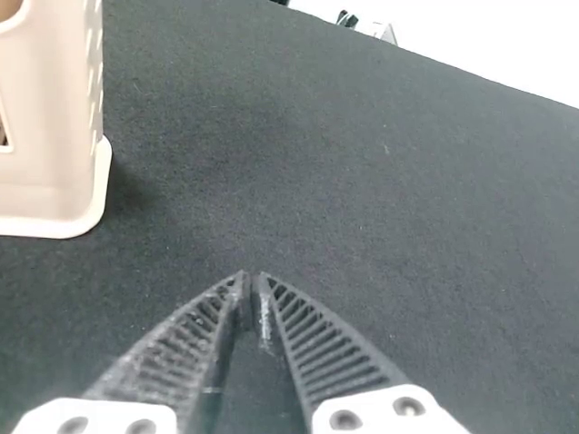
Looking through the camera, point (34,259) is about 0.175 m away.
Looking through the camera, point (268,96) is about 0.281 m away.
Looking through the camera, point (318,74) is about 0.313 m away.
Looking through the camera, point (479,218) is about 0.277 m away.
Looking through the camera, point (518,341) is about 0.231 m away.
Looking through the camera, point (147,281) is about 0.185 m away.
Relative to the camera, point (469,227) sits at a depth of 0.269 m.
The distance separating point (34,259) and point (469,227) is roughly 0.244 m.
